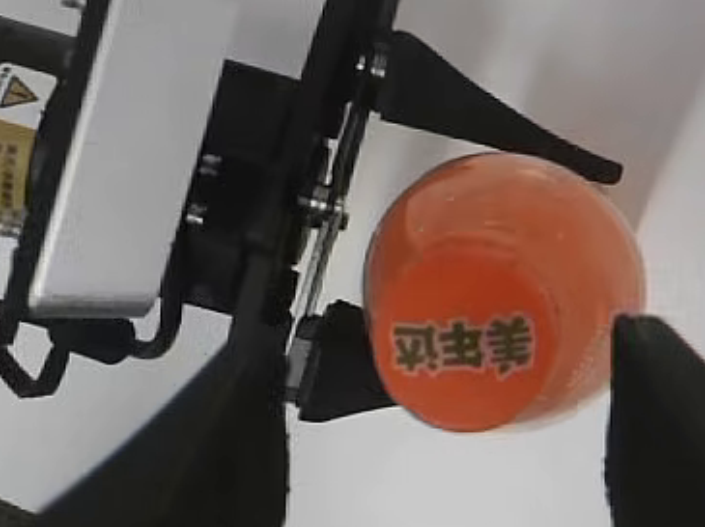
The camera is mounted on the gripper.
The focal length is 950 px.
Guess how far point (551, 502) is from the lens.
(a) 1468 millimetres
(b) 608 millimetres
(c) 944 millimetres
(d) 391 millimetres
d
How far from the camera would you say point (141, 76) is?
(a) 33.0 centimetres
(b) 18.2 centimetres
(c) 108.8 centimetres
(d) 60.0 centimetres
b
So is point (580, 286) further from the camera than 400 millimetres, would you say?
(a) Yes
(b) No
b
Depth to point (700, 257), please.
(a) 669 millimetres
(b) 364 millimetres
b
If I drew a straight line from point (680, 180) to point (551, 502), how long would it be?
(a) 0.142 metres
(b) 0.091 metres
a
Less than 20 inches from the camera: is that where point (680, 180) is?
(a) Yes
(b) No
a
